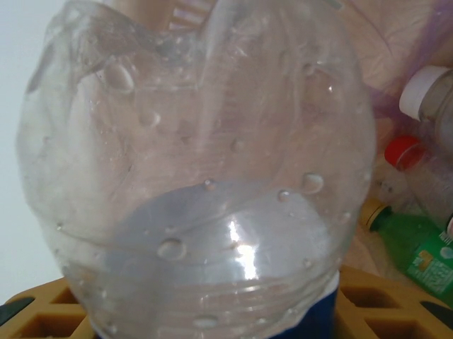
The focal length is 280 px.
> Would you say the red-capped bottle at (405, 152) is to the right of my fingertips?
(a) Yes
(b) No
(a)
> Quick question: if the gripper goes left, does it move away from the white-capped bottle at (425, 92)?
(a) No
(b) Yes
(b)
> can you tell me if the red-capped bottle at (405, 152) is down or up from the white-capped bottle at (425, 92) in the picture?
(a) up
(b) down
(b)
